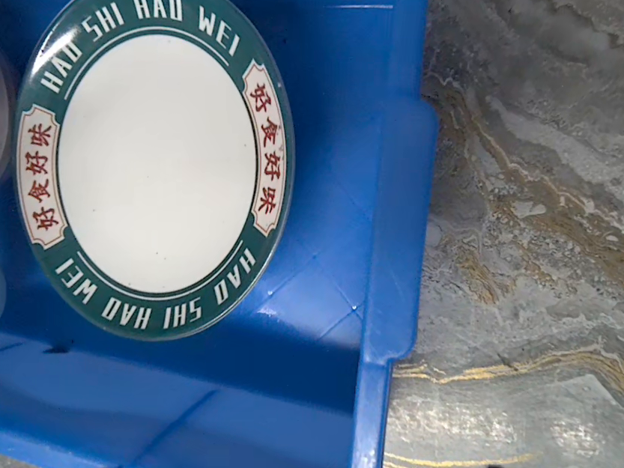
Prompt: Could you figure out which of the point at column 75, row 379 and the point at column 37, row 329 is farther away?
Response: point at column 37, row 329

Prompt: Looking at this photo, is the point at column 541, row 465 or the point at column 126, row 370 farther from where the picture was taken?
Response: point at column 126, row 370

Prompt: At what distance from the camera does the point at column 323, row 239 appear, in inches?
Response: 11.5

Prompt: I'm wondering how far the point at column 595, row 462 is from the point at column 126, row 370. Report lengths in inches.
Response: 10.6

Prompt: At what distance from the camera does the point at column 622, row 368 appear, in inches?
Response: 10.1

